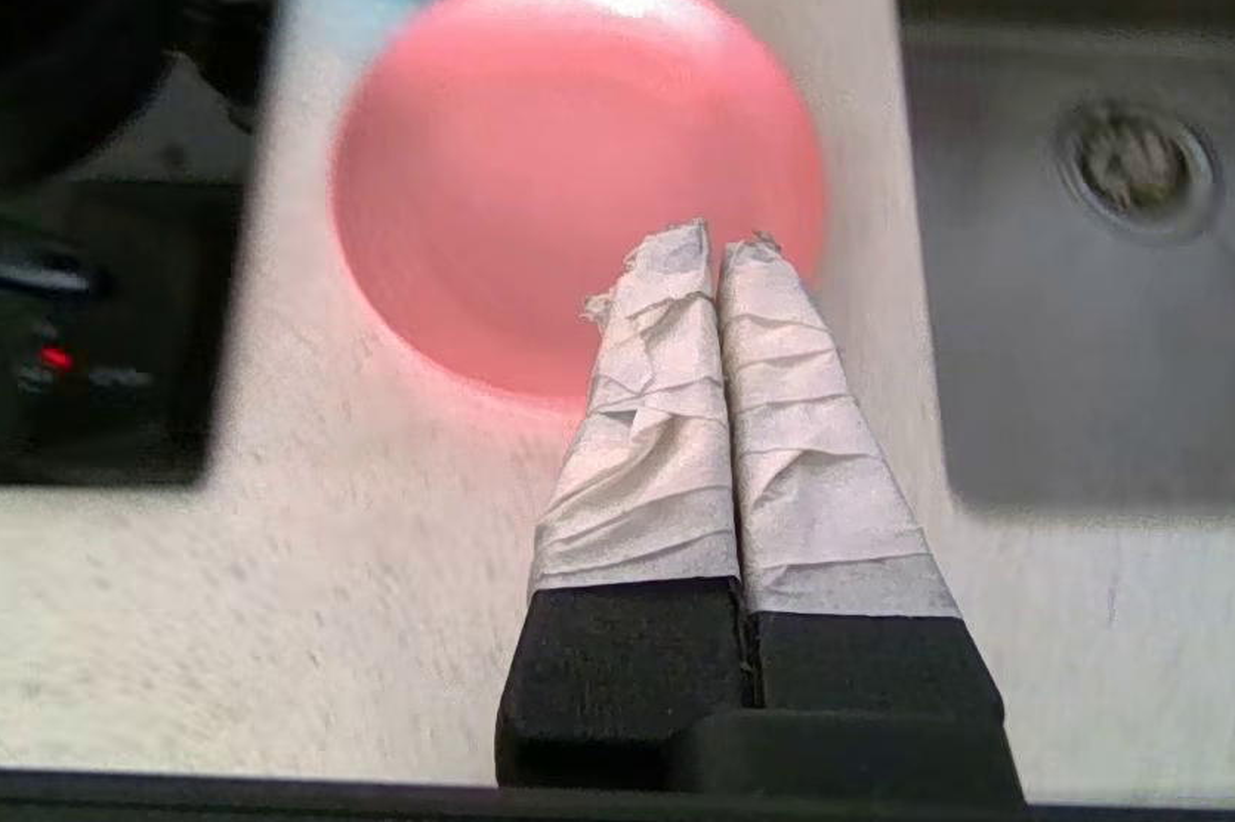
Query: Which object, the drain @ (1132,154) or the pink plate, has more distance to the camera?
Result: The drain
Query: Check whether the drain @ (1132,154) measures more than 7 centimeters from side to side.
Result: Yes
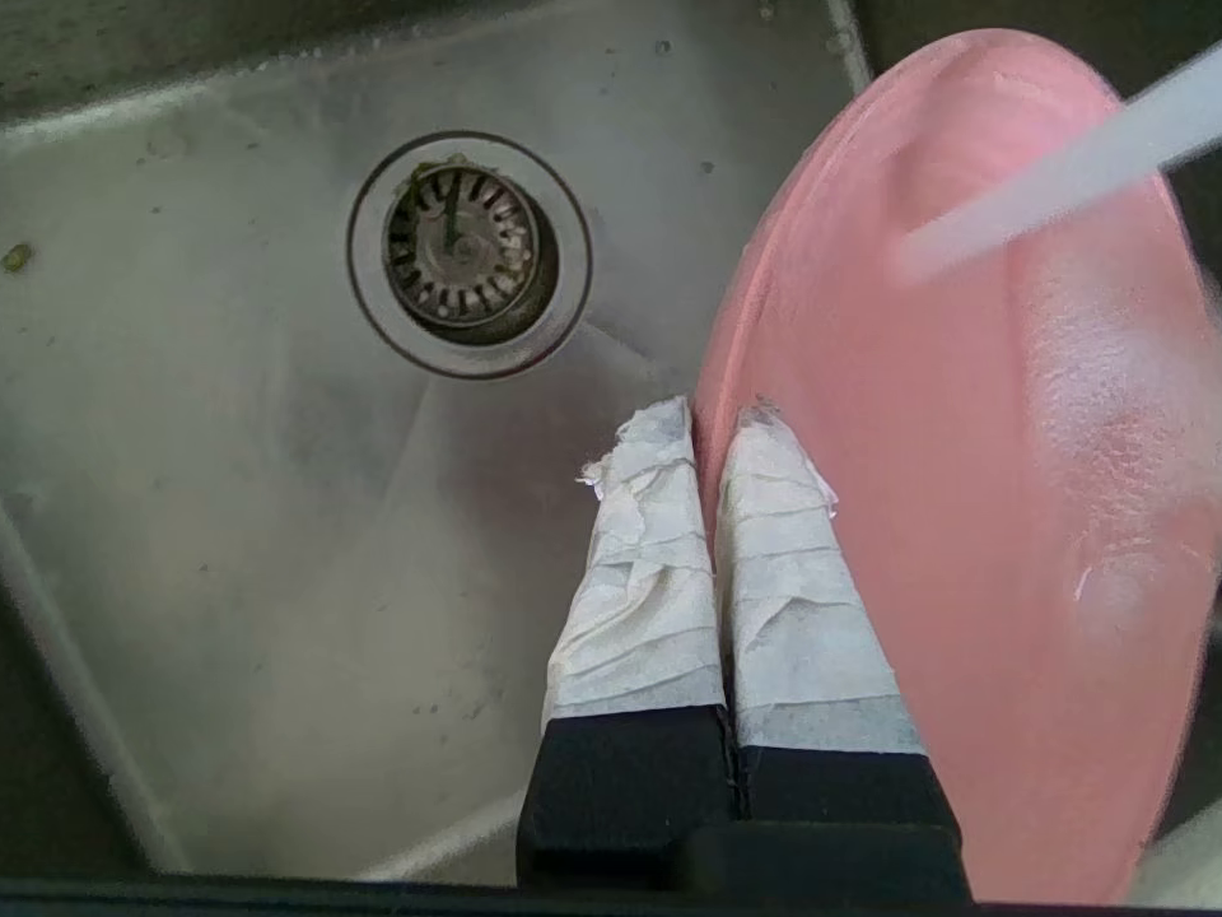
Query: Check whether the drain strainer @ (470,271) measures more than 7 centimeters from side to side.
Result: Yes
